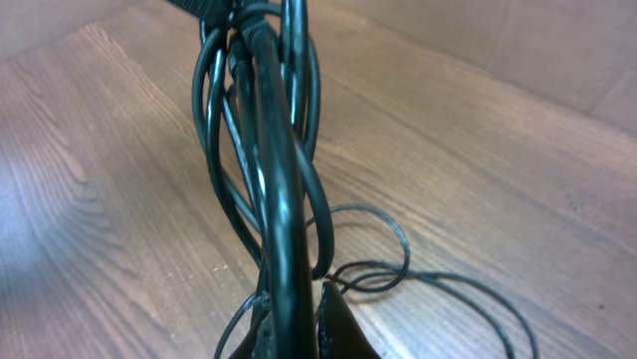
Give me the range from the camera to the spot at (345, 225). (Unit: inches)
14.3 inches.
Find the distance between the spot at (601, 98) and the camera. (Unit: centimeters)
39.3 centimeters.
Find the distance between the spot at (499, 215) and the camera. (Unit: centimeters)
34.9 centimeters.
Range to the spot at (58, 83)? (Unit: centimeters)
59.8 centimeters.
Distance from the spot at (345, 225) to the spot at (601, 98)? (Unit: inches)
13.9 inches.
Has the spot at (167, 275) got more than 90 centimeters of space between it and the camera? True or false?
False.
